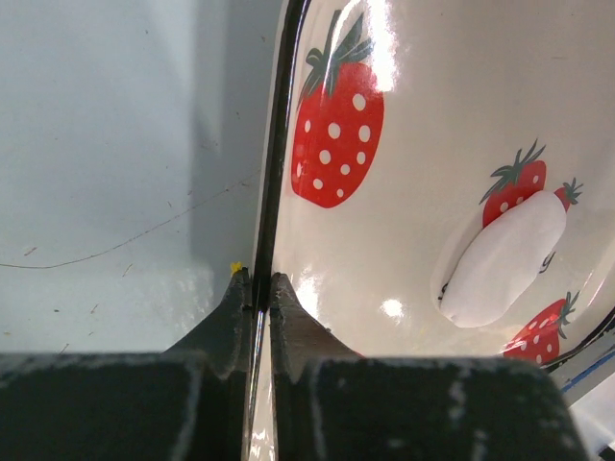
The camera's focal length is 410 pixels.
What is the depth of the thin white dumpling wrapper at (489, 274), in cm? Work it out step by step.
Actual size ≈ 8.7 cm
Opposite edges: (450, 319), (559, 199)
Size in the image = √((559 - 450)² + (319 - 199)²) = 162 px
Depth = focal length · actual size / size in the image = 410 · 8.7 / 162 = 22.0 cm
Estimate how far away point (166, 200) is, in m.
0.129
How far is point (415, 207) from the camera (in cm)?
17.7
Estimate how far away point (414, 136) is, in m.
0.158
